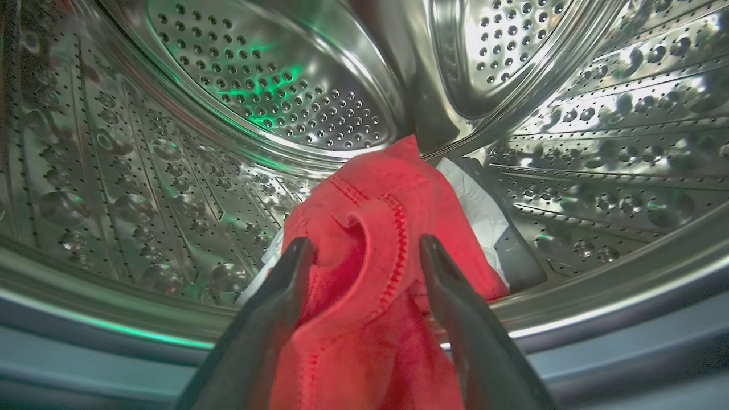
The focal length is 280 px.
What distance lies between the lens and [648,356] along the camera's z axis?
9.5 cm

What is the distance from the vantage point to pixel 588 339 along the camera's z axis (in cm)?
10.8

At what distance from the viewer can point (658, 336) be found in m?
0.095

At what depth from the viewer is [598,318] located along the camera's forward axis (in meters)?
0.108

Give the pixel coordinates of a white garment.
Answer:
[478, 205]

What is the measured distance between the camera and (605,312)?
107mm

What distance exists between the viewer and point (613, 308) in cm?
10.6

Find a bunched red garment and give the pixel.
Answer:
[365,193]
